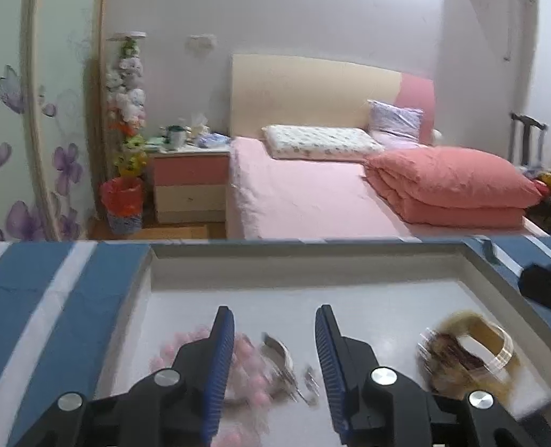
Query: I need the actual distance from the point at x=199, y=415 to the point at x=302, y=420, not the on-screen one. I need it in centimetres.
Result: 12.7 centimeters
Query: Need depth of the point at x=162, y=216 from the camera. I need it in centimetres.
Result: 187.9 centimeters
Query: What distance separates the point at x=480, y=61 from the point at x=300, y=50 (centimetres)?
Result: 155.8 centimeters
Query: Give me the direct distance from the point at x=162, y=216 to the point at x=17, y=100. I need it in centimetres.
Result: 110.5 centimeters
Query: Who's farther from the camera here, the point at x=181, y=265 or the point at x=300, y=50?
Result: the point at x=300, y=50
